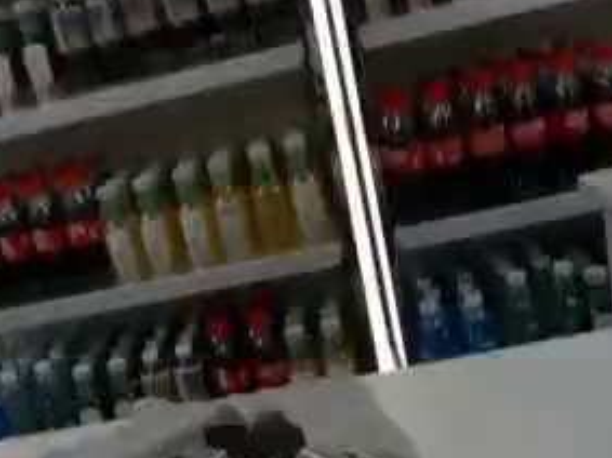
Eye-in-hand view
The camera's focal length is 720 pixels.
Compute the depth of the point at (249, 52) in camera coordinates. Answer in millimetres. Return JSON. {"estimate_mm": 1323}
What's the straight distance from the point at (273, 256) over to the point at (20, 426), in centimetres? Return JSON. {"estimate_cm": 62.7}
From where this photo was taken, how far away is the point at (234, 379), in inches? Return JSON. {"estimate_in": 52.9}
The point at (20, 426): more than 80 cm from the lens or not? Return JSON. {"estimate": true}
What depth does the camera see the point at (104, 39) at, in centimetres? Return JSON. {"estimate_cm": 130.1}
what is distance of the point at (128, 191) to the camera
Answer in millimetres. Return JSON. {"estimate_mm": 1351}
